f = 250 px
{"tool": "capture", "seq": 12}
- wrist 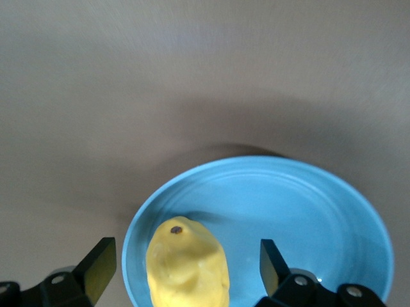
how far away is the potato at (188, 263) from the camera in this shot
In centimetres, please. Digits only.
14.8
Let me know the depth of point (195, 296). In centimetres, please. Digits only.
14.9
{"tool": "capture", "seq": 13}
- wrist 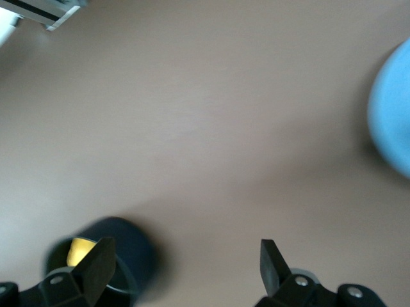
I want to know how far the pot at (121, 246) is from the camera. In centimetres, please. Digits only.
38.2
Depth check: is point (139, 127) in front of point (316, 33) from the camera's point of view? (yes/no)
No.
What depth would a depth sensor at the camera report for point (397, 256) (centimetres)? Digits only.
33.9
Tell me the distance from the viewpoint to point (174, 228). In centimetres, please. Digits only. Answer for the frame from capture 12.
16.3
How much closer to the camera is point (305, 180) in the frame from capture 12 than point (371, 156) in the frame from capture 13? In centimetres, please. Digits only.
15.0
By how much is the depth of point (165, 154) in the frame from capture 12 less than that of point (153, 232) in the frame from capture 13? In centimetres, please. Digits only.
24.5
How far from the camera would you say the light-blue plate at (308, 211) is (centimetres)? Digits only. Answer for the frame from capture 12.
18.6
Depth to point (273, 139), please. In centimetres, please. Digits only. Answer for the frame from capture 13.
35.4
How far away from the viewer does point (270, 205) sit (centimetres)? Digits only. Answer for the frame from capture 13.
37.2
